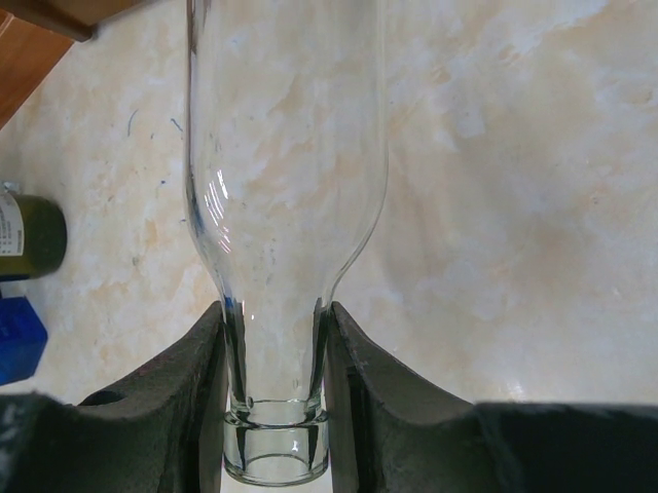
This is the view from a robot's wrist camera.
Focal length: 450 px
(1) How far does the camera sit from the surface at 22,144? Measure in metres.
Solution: Its depth is about 0.401 metres.
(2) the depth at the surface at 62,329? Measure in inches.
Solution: 14.6 inches or so.
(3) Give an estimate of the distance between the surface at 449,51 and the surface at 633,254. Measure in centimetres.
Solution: Somewhere around 11.4 centimetres.
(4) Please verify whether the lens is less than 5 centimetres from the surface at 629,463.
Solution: Yes
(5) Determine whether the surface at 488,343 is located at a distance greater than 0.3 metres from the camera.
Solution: No
